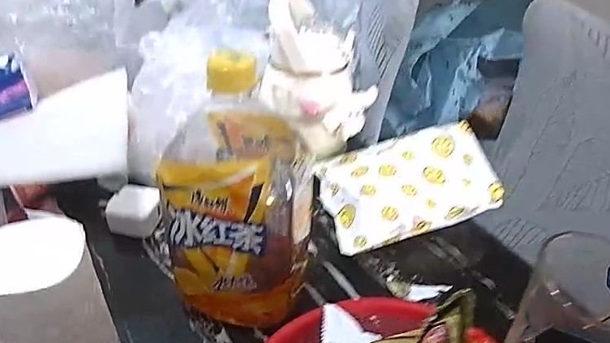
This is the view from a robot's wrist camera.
1. To centre the paper roll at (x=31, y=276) in the photo, should the camera be panned right or left?
left
2. From the camera's view, to catch the paper roll before it topples sideways into the juice bottle at (x=234, y=177), put the support on its right or left side?
right
